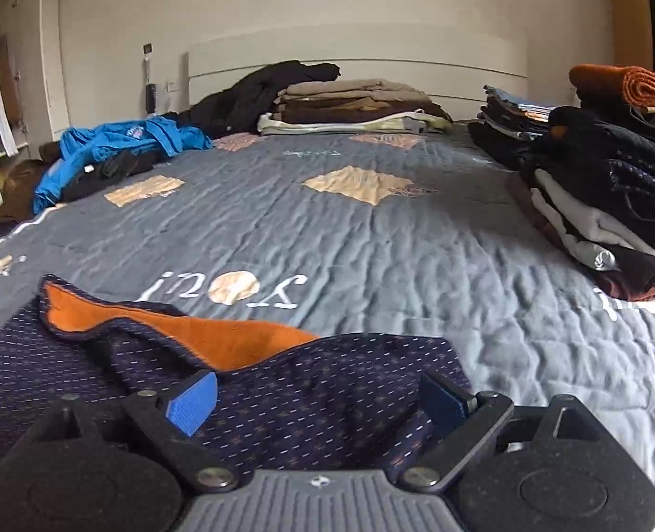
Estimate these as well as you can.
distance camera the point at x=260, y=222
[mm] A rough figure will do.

528mm

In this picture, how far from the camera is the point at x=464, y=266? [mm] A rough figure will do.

395mm

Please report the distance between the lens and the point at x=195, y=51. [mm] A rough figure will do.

1481mm

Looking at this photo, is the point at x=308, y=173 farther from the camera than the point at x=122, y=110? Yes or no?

no

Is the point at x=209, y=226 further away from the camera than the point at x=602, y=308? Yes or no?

yes

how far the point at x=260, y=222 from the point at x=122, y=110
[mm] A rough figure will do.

1897mm

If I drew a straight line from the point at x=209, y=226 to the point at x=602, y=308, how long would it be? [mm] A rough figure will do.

552mm

